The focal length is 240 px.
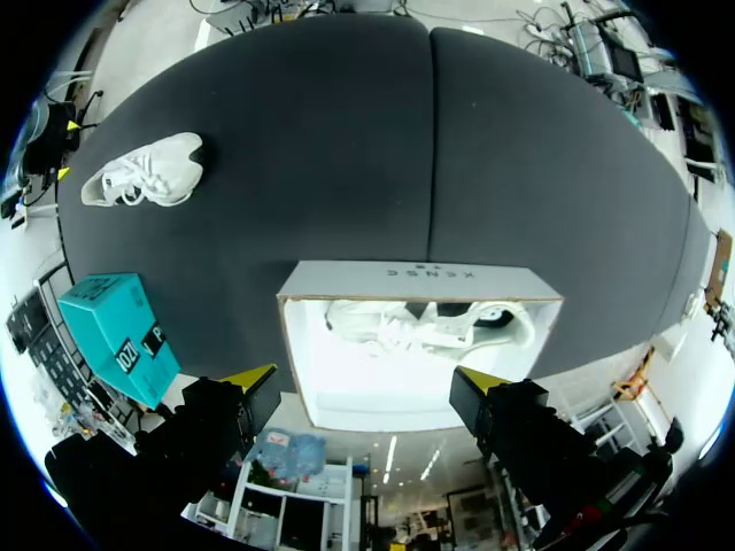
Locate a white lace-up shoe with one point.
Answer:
(425,325)

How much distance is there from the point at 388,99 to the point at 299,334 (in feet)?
1.130

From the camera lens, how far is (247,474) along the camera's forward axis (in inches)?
69.26

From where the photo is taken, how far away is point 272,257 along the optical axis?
34.4 cm

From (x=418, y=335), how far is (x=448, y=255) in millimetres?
131

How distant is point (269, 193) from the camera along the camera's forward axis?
0.991ft

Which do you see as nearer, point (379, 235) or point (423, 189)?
point (423, 189)

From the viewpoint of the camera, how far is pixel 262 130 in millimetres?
261

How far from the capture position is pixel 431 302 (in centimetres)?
26.9

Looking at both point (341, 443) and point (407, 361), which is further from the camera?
point (341, 443)

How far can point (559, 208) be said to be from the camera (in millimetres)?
297

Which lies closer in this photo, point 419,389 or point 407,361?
point 407,361

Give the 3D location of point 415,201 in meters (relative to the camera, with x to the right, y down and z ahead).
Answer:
(0.063, -0.107, 0.307)

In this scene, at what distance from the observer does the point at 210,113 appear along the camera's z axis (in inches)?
9.41

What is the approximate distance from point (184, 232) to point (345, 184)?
289 mm

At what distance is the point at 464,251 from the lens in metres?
0.338

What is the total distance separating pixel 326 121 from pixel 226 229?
216mm

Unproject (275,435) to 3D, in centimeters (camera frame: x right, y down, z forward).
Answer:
(-87.6, 145.0, 183.2)
